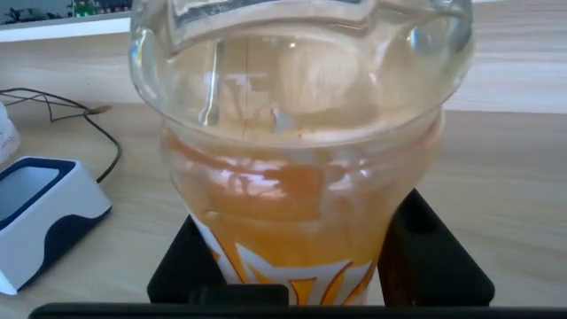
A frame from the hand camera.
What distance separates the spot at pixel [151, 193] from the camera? 0.345 m
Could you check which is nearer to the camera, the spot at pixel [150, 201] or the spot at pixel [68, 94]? the spot at pixel [150, 201]
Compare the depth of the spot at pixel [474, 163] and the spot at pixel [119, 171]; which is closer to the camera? the spot at pixel [474, 163]
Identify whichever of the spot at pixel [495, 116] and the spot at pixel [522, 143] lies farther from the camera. the spot at pixel [495, 116]
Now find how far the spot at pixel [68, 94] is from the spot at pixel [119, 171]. 0.423 m
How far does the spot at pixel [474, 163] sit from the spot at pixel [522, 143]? 0.072 m
